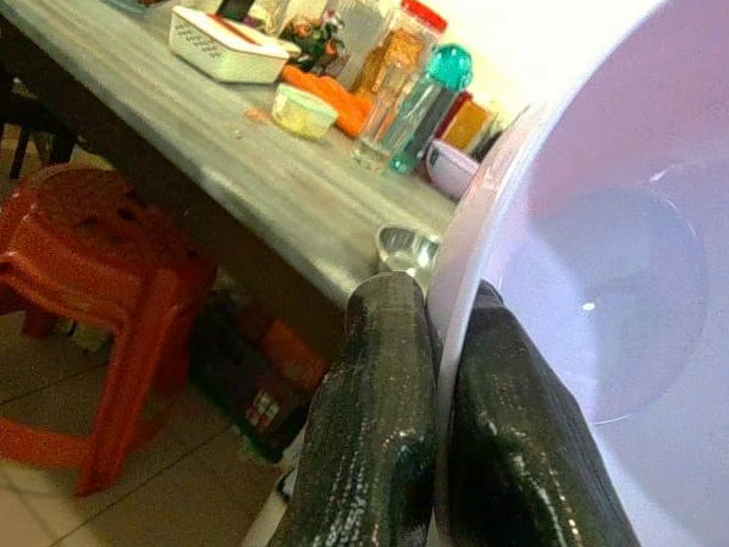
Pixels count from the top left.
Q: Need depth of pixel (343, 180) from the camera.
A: Looks like 651 millimeters.
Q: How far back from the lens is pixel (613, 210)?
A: 123 millimeters.
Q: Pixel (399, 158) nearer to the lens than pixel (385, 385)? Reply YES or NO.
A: NO
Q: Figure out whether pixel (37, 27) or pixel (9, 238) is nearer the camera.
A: Pixel (37, 27) is nearer.
